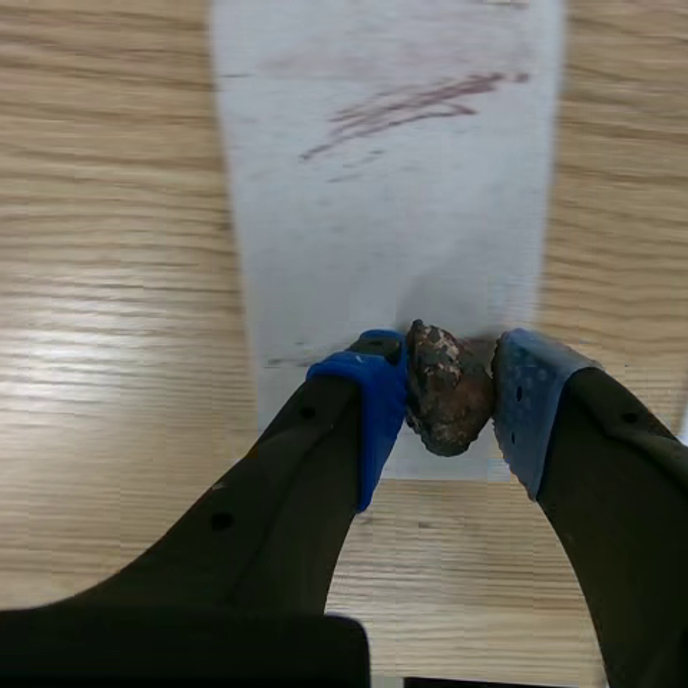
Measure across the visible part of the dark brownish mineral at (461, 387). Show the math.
Actual size: about 2.0 cm
Edges: (409, 387), (492, 387)
Size in pixels = 492 - 409 = 83 px
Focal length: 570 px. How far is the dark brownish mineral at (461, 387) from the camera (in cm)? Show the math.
Distance from the camera = focal length * actual size / size in pixels = 570 * 2.0 / 83 = 13.7 cm
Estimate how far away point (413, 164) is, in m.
0.11
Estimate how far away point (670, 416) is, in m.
0.14
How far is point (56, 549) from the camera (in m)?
0.17
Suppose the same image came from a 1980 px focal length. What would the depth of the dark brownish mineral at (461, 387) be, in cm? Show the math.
Distance from the camera = focal length * actual size / size in pixels = 1980 * 2.0 / 83 = 47.7 cm
